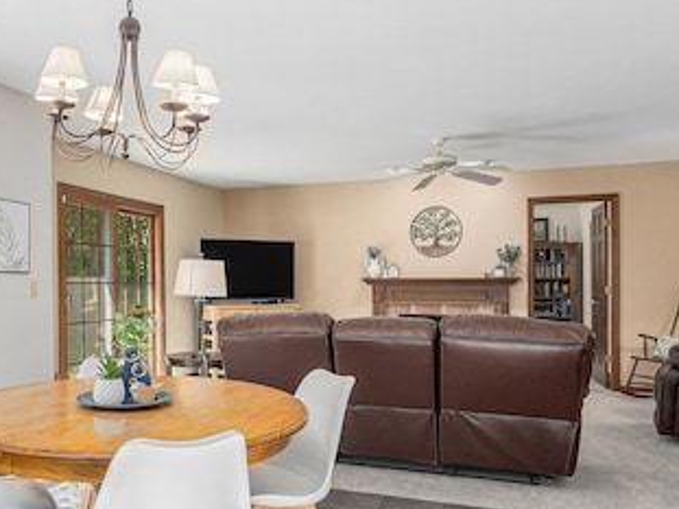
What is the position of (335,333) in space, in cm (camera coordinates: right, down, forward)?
(-5, 50, 431)

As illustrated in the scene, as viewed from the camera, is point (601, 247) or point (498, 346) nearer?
point (498, 346)

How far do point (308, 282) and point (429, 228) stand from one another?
1609mm

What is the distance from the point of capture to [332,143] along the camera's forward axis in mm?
6374

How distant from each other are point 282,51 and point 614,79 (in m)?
2.24

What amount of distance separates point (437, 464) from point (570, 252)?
21.6ft

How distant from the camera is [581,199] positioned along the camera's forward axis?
8.01 metres

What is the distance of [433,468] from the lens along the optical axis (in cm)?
441

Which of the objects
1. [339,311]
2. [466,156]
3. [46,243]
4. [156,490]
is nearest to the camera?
[156,490]

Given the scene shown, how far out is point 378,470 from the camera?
14.3ft

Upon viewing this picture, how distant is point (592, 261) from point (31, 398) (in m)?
8.64

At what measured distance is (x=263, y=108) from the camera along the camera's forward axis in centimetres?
503

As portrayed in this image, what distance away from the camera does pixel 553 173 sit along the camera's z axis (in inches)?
321

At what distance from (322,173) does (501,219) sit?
2.10m

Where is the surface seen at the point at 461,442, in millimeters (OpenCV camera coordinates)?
(699, 1131, 4231)

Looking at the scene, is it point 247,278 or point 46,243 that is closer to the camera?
point 46,243

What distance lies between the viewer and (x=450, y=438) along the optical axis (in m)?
4.24

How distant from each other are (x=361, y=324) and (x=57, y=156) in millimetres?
2949

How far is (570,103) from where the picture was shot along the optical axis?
5369 mm

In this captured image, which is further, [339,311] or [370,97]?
[339,311]

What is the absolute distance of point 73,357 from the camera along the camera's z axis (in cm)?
553

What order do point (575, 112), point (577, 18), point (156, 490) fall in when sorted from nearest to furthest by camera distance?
point (156, 490) → point (577, 18) → point (575, 112)

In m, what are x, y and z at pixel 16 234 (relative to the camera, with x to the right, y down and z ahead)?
(-2.10, -0.13, 4.07)
